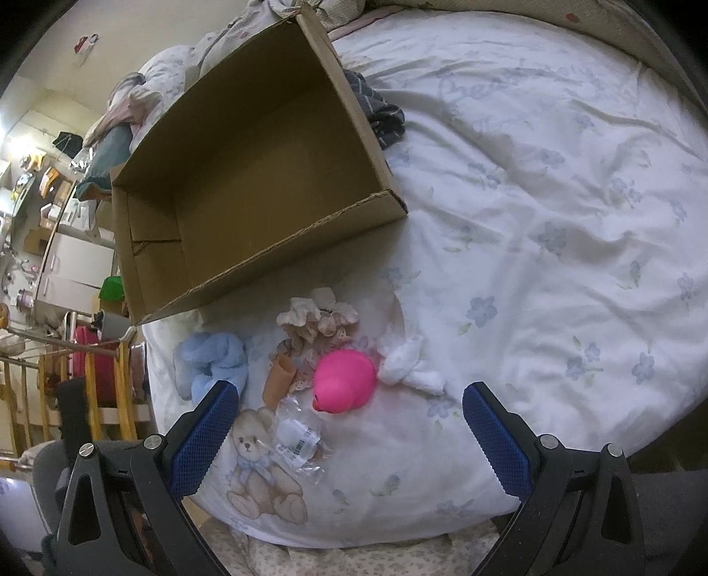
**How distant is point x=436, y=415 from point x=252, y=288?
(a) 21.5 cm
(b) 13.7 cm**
(a)

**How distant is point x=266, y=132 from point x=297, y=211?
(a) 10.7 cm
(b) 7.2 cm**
(a)

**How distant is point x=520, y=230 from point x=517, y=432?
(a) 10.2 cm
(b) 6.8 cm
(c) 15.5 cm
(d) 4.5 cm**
(c)

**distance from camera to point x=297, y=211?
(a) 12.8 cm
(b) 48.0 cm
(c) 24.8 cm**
(c)

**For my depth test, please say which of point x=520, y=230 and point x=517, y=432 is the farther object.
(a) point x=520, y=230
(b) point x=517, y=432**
(a)

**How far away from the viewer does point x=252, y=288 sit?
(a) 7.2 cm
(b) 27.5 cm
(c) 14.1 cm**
(b)

